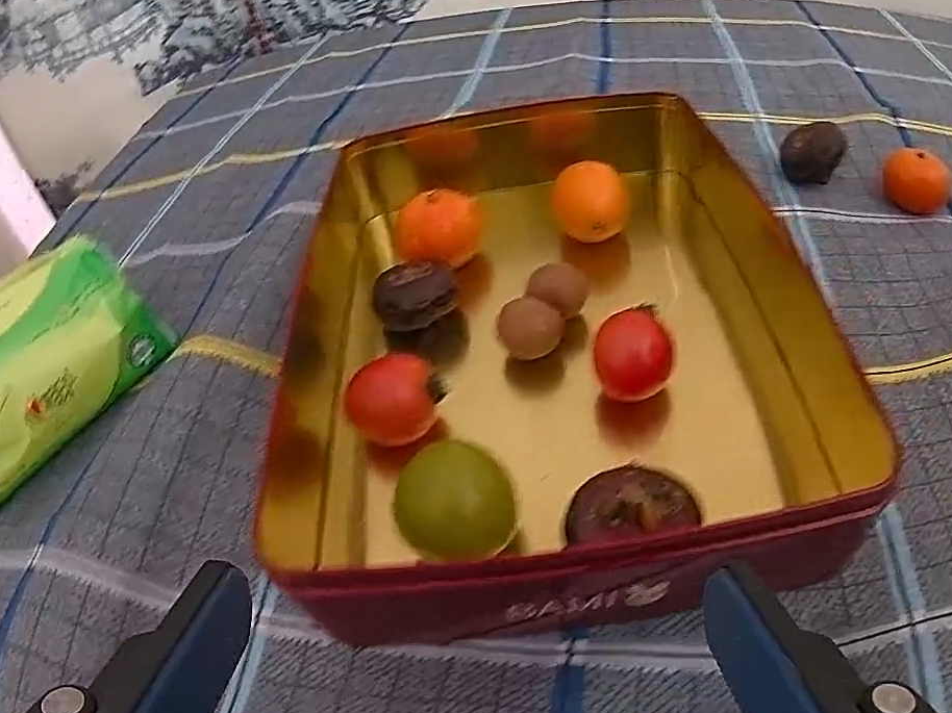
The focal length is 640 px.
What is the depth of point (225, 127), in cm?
49.5
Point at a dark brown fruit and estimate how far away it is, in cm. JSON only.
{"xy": [808, 154], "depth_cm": 28.7}
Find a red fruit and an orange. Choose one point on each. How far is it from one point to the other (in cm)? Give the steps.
Red fruit: at (629, 347), depth ≈ 21.1 cm
Orange: at (439, 224), depth ≈ 27.3 cm
Offset in the image plane ≈ 9.0 cm
Depth offset = 27.3 − 21.1 = 6.2 cm
Distance = √(offset in the image plane² + depth offset²) = √(9.0² + 6.2²) = 10.9 cm
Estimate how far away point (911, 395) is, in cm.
20.3
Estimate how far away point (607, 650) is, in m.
0.17
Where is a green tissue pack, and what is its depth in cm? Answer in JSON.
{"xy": [56, 337], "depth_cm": 25.0}
